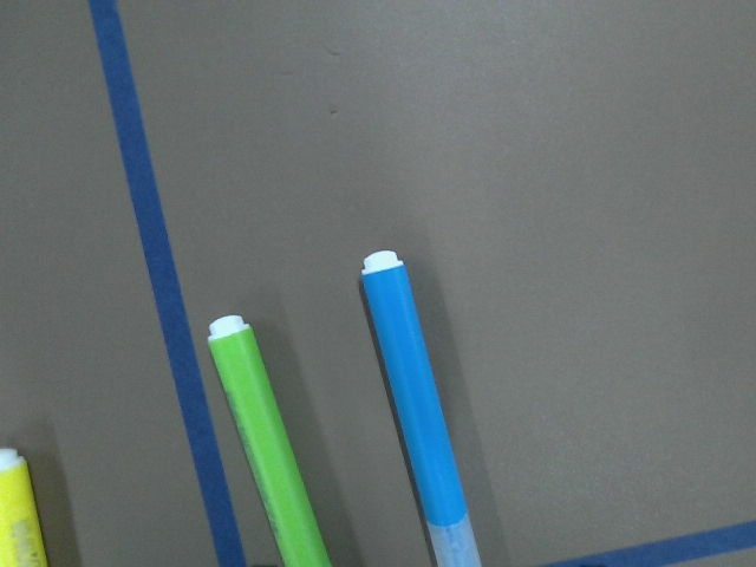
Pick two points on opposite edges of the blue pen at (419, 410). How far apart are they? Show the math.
Actual size ≈ 1.6 cm
Edges: (398, 416), (440, 406)
Size in the image = √((440 − 398)² + (416 − 406)²) = 43 px
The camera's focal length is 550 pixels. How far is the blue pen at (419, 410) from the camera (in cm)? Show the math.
Distance from the camera = focal length × actual size / size in the image = 550 × 1.6 / 43 = 20.5 cm
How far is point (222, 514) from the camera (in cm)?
20.6
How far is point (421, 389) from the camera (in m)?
0.19
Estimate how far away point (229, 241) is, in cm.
20.4
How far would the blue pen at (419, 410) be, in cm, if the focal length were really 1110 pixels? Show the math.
Distance from the camera = focal length × actual size / size in the image = 1110 × 1.6 / 43 = 41.3 cm
